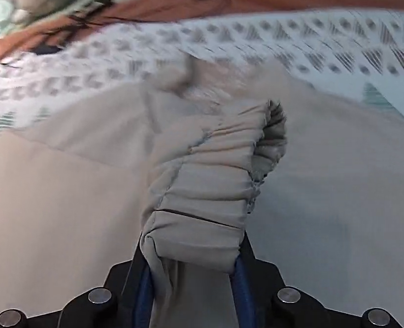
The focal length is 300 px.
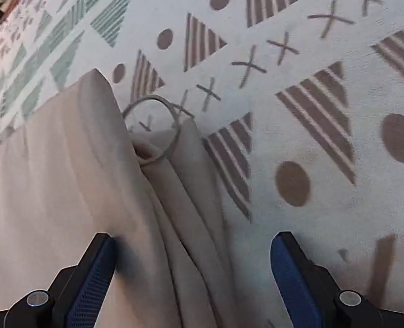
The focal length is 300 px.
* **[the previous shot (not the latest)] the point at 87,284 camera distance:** 24 centimetres
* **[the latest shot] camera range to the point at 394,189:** 9 centimetres
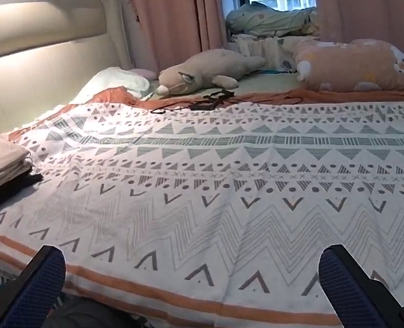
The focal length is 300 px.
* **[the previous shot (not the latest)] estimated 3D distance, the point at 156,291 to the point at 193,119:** 8 centimetres
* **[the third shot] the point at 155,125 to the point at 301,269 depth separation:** 68 centimetres
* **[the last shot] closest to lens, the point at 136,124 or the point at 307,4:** The point at 136,124
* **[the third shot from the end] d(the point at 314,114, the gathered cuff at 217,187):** 25 centimetres
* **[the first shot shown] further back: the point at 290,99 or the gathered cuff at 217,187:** The point at 290,99
